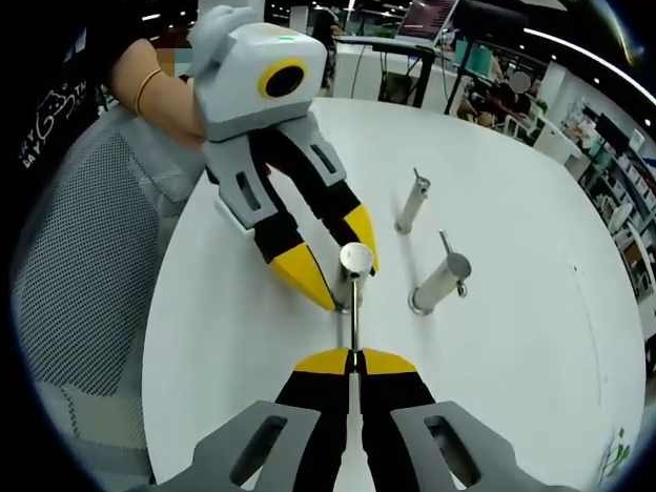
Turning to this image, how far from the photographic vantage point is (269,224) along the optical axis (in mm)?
123

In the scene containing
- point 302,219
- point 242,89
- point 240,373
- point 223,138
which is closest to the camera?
point 242,89

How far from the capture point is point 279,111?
120mm

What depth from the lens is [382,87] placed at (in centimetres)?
152.2

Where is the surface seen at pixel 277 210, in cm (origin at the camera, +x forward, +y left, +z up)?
(12.5, 2.9, 2.0)

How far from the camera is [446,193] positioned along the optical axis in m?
0.259

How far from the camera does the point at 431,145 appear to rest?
1.103 feet

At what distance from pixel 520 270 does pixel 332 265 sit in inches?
8.97

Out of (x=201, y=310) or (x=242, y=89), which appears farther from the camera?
(x=201, y=310)

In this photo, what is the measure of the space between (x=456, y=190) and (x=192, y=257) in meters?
0.331

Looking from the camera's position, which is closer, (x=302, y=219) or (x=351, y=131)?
(x=302, y=219)

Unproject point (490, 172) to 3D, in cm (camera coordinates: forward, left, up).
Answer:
(31.0, -29.2, 13.6)

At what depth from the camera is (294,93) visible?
107 mm

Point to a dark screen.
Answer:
[488, 20]

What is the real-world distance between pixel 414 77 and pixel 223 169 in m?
2.143

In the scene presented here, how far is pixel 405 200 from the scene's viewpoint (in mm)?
244

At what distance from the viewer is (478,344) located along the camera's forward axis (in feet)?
0.487

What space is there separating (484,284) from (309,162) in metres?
0.199
